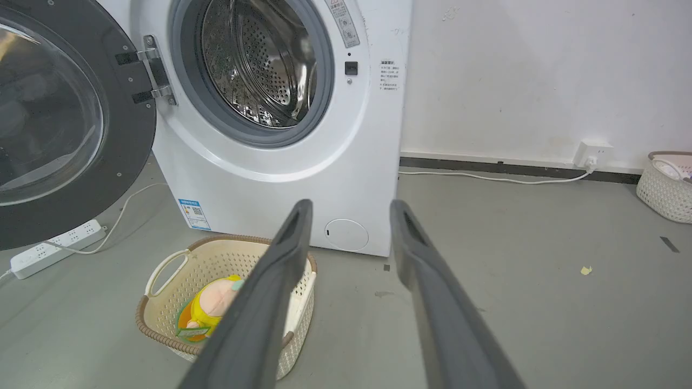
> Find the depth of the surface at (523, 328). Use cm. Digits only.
54.6
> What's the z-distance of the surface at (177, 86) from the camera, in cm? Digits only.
55.5
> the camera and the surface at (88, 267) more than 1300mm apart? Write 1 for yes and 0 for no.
0
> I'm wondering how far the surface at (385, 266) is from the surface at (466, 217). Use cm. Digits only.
33.7
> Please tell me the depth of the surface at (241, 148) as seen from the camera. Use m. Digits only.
0.608
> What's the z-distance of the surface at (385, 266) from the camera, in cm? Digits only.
69.7
